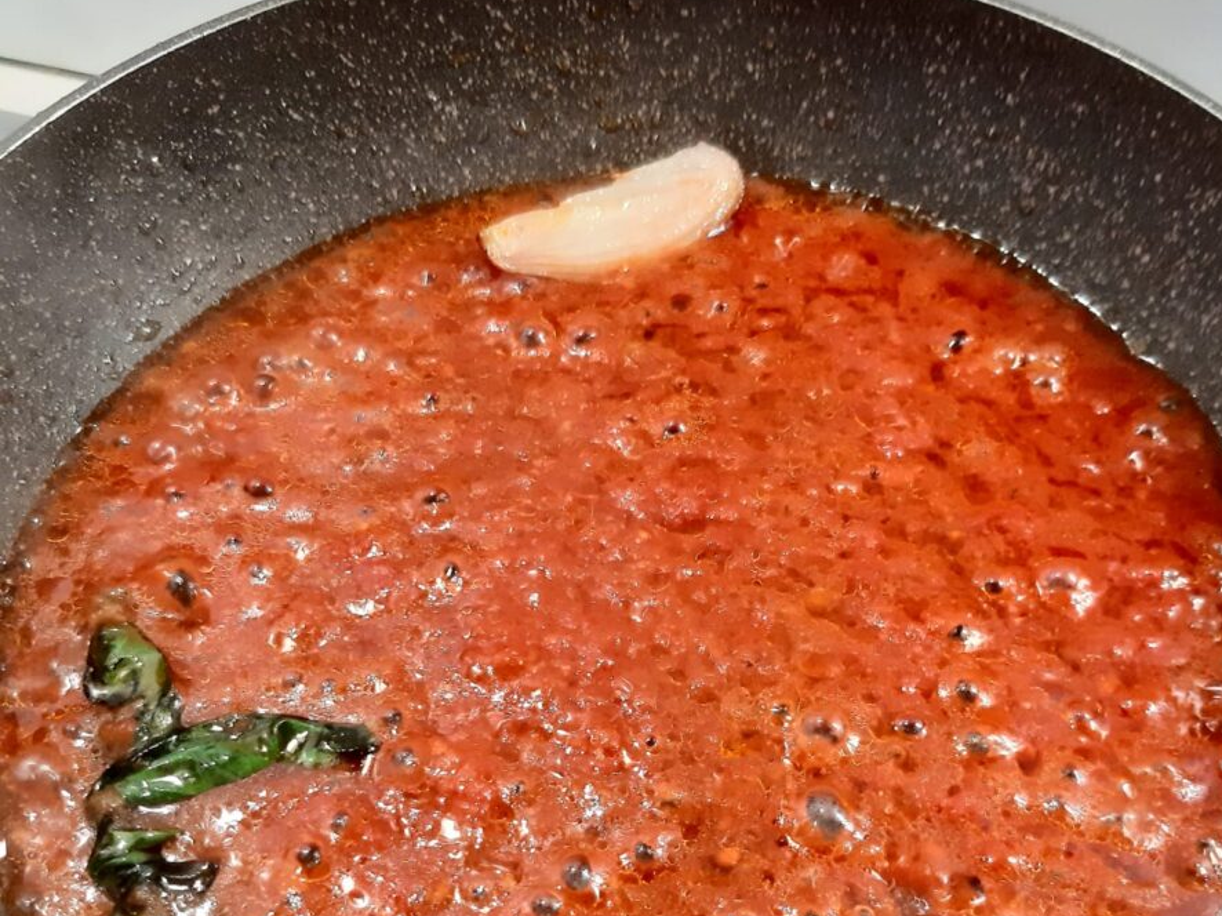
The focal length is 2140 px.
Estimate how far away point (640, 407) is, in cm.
33.2
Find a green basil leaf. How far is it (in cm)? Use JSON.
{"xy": [232, 755], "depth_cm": 29.6}
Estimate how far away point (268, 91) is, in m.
0.344
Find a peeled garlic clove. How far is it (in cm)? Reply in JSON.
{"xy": [622, 220], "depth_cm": 35.0}
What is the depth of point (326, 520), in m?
0.321
